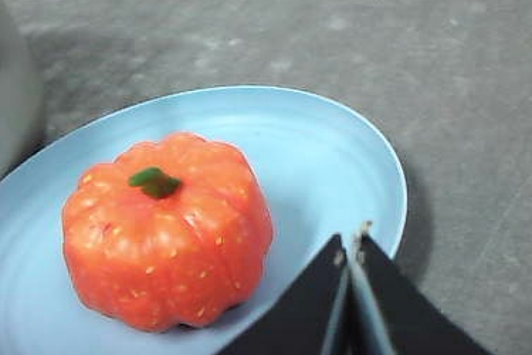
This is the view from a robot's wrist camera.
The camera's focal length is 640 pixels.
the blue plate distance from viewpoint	267 millimetres
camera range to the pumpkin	226 millimetres
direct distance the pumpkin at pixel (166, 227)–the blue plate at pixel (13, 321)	96 millimetres
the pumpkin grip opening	74 millimetres
